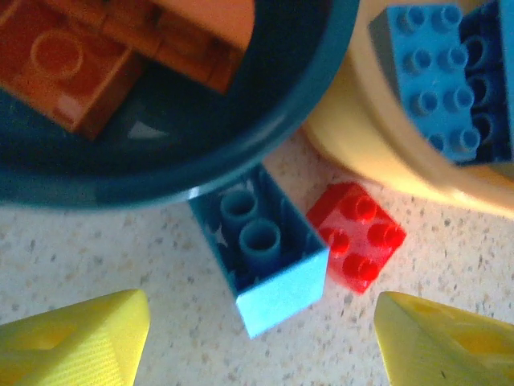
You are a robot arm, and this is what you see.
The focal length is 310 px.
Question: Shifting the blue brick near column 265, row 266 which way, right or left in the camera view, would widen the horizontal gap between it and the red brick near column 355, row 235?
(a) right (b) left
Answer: b

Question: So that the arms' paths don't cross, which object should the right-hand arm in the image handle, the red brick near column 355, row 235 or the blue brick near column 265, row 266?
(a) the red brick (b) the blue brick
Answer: a

